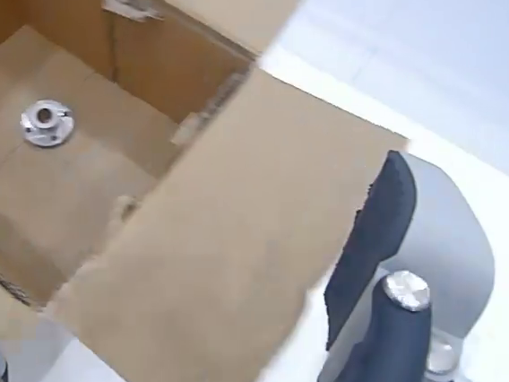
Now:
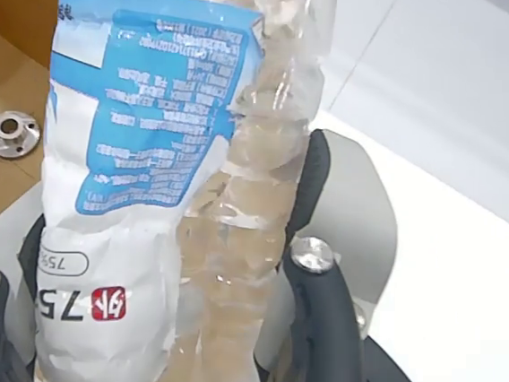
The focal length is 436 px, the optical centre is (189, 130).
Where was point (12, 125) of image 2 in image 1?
[47, 114]
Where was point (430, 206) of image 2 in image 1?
[464, 183]
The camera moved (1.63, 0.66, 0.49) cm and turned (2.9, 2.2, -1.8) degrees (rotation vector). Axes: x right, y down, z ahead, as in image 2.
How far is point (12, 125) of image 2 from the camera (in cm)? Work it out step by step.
In image 1: (47, 114)
Lens distortion: small
Corrected for the turn = (47, 114) rotated by (-2.9, -2.2, 1.8) degrees = (29, 131)
Parallax in x = 29 − 12 = 17 px
Pixels from centre = 29 − 189 = -160 px
Depth = (focal length × move right − pixels from centre × move ahead) ÷ parallax = (436 × 1.63 − (-160) × 0.49) ÷ 17 = (710.68 − (-78.4)) ÷ 17 = 789.08 ÷ 17 = 46.4 cm
